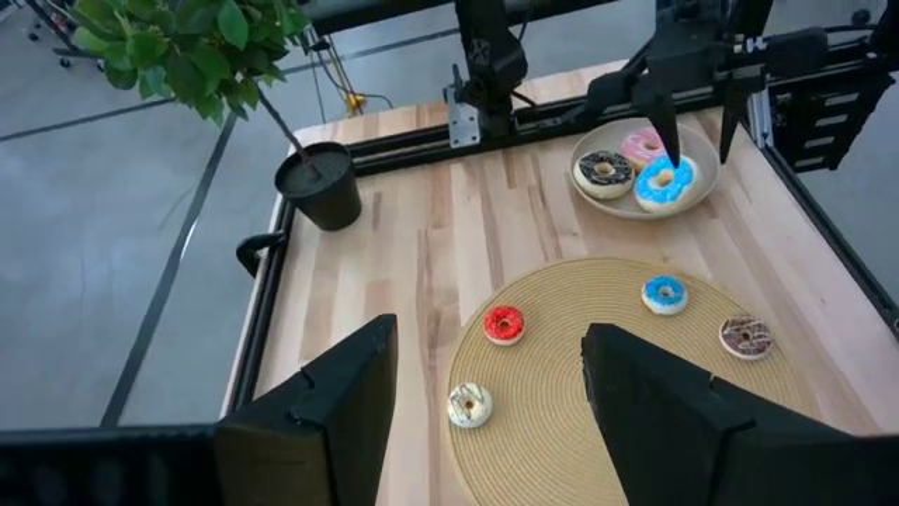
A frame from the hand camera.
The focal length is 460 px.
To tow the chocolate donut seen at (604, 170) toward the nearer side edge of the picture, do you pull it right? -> yes
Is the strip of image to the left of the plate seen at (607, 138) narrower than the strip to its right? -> no
